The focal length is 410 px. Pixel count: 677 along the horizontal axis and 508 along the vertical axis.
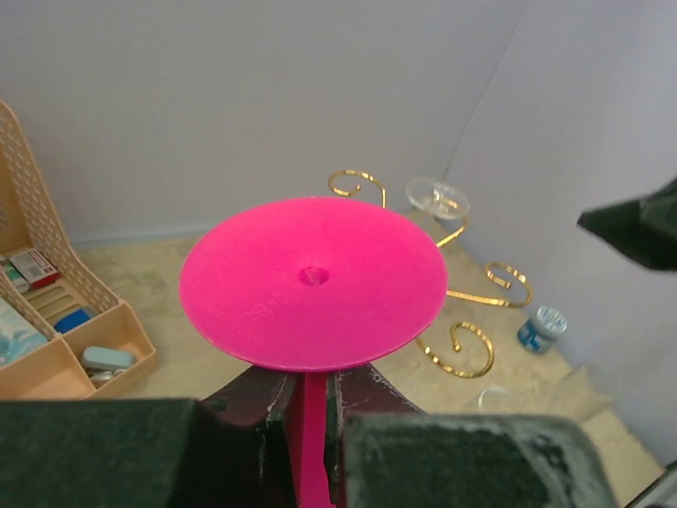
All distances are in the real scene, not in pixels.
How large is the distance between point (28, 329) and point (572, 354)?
924 millimetres

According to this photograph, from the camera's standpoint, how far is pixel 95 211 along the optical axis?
69.6cm

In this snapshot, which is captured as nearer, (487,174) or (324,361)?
(324,361)

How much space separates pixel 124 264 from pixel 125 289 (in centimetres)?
5.7

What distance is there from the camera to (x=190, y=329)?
0.634 metres

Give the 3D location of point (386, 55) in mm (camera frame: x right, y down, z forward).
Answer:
(79, -371, 751)

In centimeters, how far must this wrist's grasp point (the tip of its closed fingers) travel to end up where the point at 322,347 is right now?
5.5

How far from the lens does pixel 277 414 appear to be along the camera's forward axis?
0.224 feet

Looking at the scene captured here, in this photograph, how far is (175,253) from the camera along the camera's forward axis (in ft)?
2.427

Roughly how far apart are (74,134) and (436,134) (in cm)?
71.5

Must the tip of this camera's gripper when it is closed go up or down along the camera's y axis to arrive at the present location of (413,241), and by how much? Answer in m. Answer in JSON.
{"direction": "up", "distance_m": 0.030}

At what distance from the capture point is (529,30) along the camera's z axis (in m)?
0.814

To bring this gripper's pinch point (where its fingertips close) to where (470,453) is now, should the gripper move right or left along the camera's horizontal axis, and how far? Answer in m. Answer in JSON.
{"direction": "right", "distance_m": 0.018}

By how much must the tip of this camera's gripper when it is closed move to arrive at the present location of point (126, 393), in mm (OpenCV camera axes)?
(-279, 154, 390)

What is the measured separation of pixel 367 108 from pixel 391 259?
2.481ft

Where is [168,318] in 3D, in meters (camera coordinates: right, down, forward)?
(-0.273, 0.094, 0.639)

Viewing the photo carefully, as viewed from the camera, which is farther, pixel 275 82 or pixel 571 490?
pixel 275 82

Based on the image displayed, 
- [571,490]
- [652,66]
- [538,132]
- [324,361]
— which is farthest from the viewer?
[538,132]

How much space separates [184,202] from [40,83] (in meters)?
0.282

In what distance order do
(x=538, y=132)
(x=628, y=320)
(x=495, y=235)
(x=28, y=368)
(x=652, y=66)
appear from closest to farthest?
(x=28, y=368) < (x=652, y=66) < (x=628, y=320) < (x=538, y=132) < (x=495, y=235)

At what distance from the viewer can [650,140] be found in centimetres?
67.2

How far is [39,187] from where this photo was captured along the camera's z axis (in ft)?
1.726

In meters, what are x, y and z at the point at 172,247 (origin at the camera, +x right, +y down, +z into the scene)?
(-0.312, -0.019, 0.749)

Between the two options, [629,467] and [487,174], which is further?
[487,174]

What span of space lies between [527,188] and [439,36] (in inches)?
14.04

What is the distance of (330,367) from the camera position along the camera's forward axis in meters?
0.092

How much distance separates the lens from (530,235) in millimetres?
875
